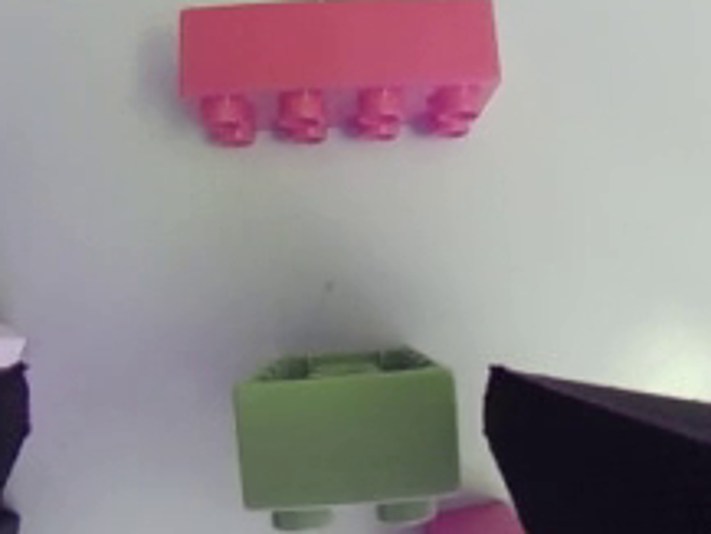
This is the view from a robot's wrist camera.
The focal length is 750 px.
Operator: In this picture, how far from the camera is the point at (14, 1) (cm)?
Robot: 17.1 centimeters, roughly.
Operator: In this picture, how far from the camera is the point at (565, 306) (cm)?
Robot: 16.8 centimeters, roughly.
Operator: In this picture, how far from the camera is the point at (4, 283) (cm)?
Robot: 16.7 centimeters, roughly.
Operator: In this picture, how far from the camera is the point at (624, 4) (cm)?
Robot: 17.2 centimeters, roughly.
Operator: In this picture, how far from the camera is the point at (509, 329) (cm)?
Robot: 16.8 centimeters, roughly.
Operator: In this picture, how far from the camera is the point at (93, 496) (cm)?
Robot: 16.4 centimeters, roughly.
